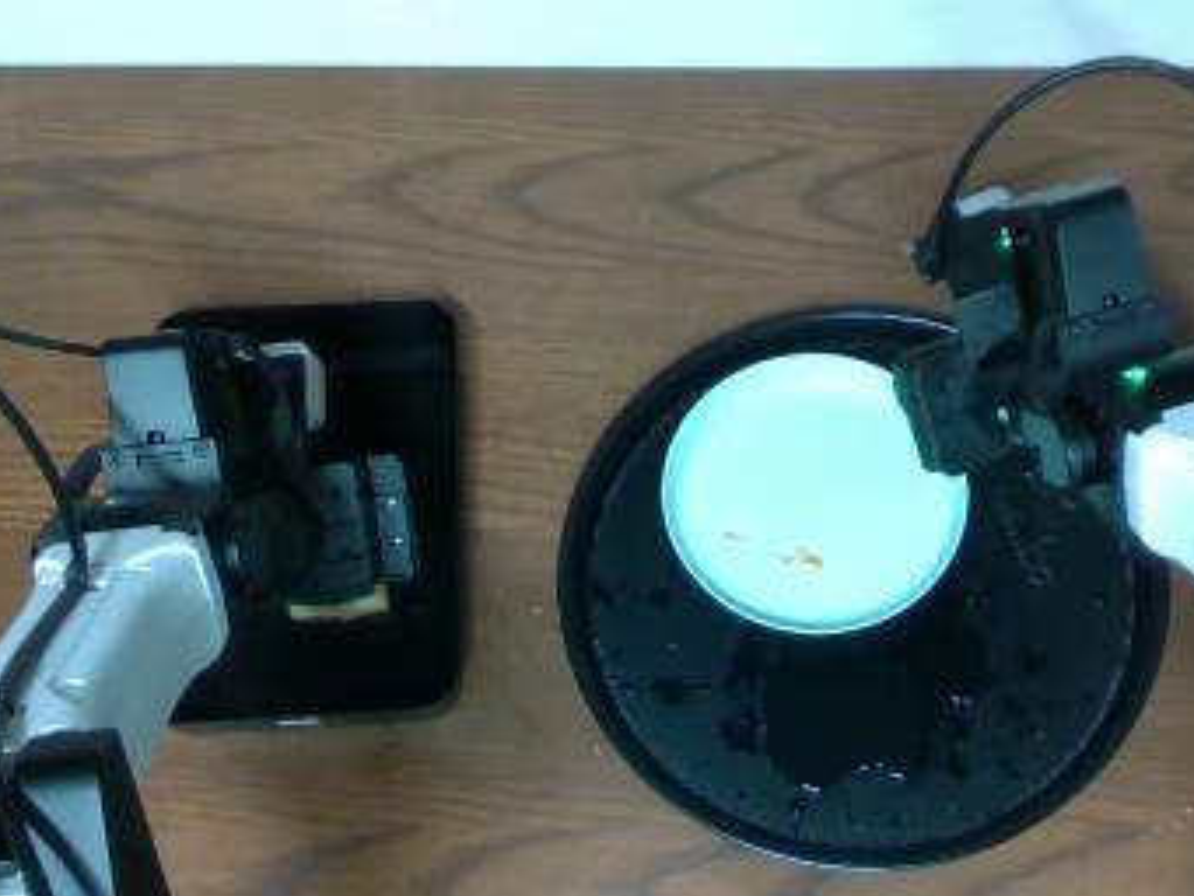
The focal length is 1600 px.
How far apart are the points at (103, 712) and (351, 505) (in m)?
0.322
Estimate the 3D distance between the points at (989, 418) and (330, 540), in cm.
34.6
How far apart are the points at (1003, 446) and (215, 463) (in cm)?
39.8
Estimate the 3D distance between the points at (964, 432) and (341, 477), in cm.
32.5
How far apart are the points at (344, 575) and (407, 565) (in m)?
0.034
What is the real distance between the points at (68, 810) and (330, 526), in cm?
38.6
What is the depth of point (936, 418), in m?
0.830
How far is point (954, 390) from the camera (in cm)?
82.8
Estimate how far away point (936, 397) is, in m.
0.827
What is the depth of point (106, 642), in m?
0.552
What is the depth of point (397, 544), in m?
0.850
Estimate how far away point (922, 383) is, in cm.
82.5
